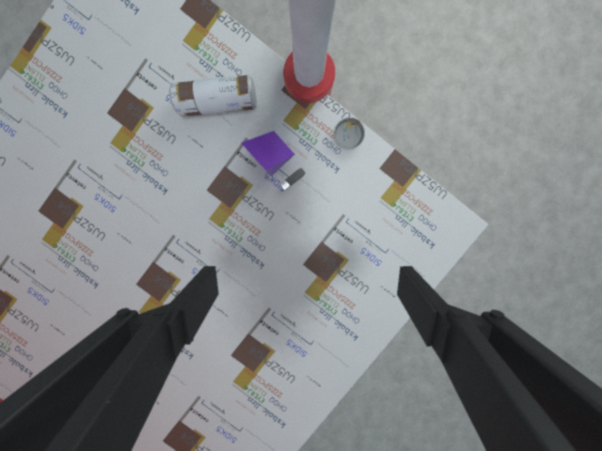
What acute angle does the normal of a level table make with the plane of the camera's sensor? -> roughly 86 deg
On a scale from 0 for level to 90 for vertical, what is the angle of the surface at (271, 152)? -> roughly 52 deg
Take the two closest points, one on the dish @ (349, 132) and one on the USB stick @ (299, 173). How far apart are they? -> roughly 3.0 inches
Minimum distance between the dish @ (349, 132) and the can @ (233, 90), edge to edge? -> roughly 5.6 inches
